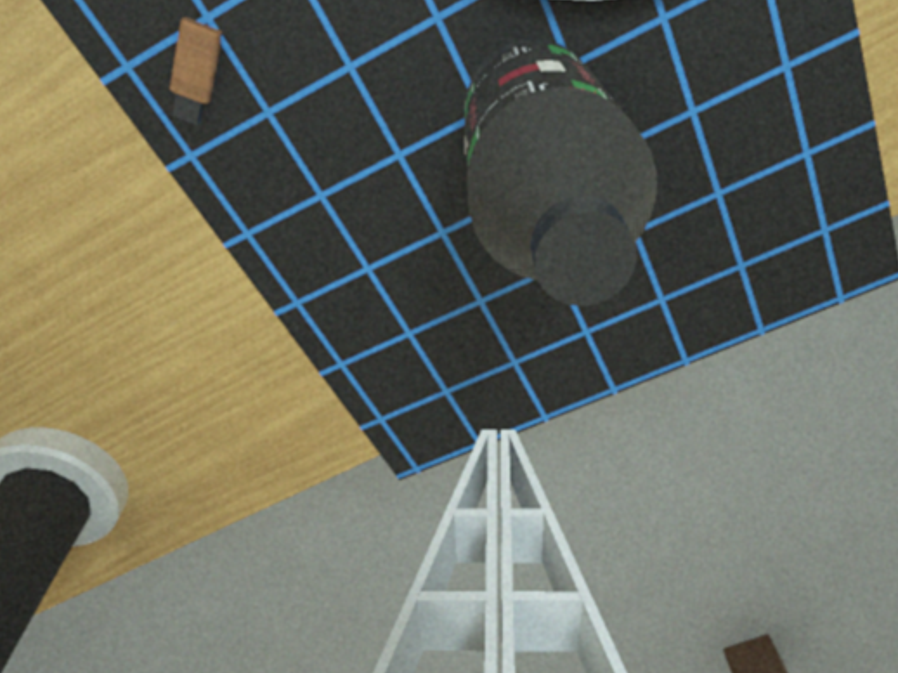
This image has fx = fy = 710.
In this image, how far are the gripper's fingertips from the point at (723,318)? (Unit: cm) Use a full sentence. The straight-line distance between the gripper tips and the point at (723,318) is 32.0 cm.
How much more must the gripper move forward for its fingers to be level with the bottle located at (555,172)? (Unit: cm) Use a full sentence. In the gripper's forward direction, the gap from the tips to the bottle located at (555,172) measures 10.9 cm.
Check whether the end effector's approach axis comes within 1 cm of the bottle located at (555,172). True or false? False.
Should the TCP slide left or right to align with the point at (751,49)? Use a full sentence. The side of the gripper that the point at (751,49) is on is the right.
Is the USB stick located at (195,68) positioned to the left or right of the gripper in this frame? Use a full sentence. The side of the gripper that the USB stick located at (195,68) is on is the left.
How far away along the pointing direction is the USB stick located at (195,68) from the gripper fingertips? (Unit: cm) Use a full sentence. Projected onto the approach axis, the distance from the fingertips to the USB stick located at (195,68) comes to 24.4 cm.
To get my fingers lined up with the point at (831,264), which way and how far do I move sideways? (Unit: cm) Use a full sentence. For the fingers to line up with the point at (831,264), the hand should shift 19.3 cm to the right.
